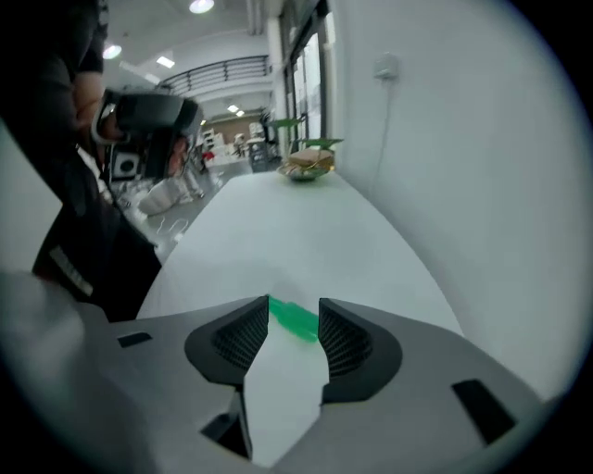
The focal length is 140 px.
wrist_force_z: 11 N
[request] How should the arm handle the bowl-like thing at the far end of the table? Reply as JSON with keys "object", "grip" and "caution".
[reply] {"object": "bowl-like container at the far end of the table", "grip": "pinch the rim gently and keep it level", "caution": "avoid knocking the green pieces above it or spilling what's inside"}
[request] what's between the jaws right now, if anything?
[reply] A green object
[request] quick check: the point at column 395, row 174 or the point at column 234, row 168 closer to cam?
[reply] the point at column 395, row 174
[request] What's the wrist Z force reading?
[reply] The wrist Z force reads 11 N.
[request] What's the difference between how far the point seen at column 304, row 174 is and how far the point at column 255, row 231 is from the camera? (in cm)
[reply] 22.5 cm
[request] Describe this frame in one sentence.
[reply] A wide-angle wrist view down a long white table by a wall, with a green item at the gripper's jaws, a bowl-like container and green pieces at the far end, and a person in dark clothes on the left holding a dark device.
